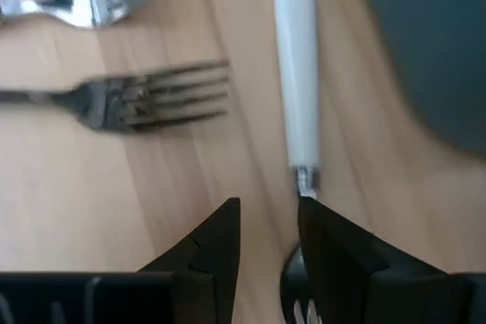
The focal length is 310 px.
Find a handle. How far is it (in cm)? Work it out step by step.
Position in the image: (301, 50)
Endpoints: (282, 86), (318, 84)
Apparent size = √((318 − 282)² + (86 − 84)²) = 36 px
Actual size ≈ 1.5 cm
Distance from the camera = focal length × actual size / apparent size = 310 × 1.5 / 36 = 12.9 cm
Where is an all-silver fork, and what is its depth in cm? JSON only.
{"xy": [166, 97], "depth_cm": 13.2}
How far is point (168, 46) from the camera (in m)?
0.135
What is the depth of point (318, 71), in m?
0.129
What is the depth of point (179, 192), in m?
0.127
